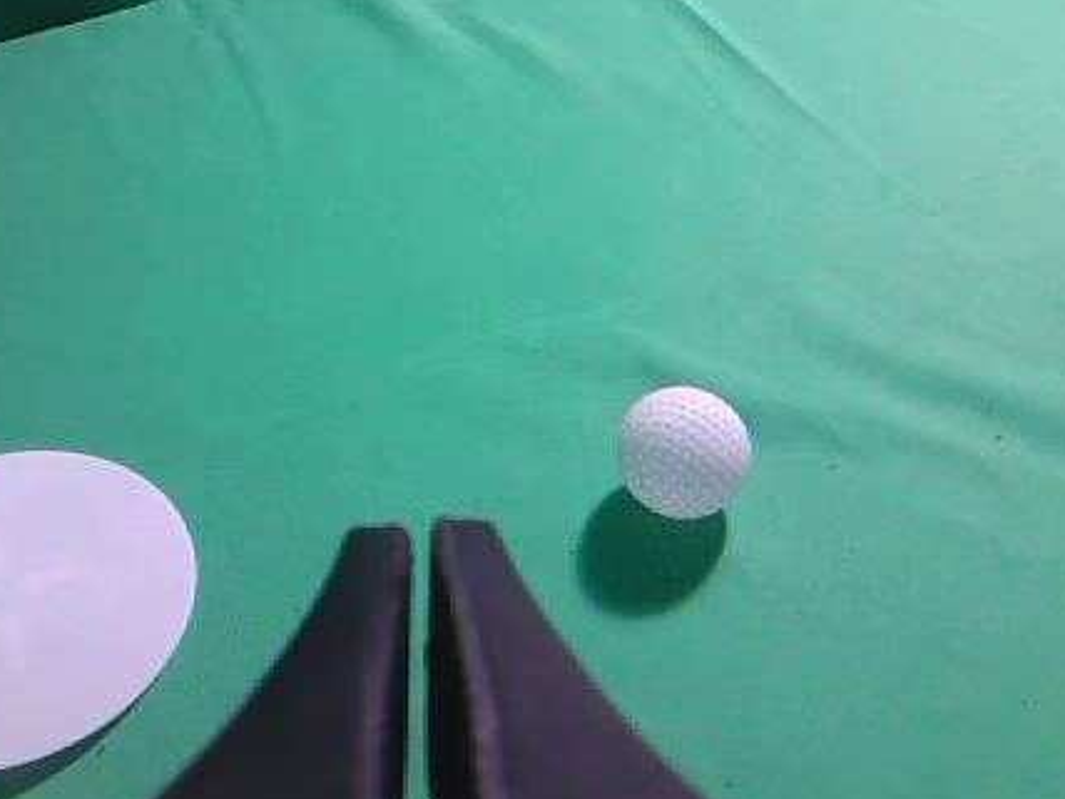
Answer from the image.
Operator: Please work out how wide the white dimpled ball is. Give it in centimetres.
Robot: 3.8 centimeters
Operator: What's the range from the camera to the white dimpled ball in centimetres?
Robot: 36.2 centimeters
Operator: What's the camera depth reading for the round white plate in centimetres?
Robot: 38.7 centimeters
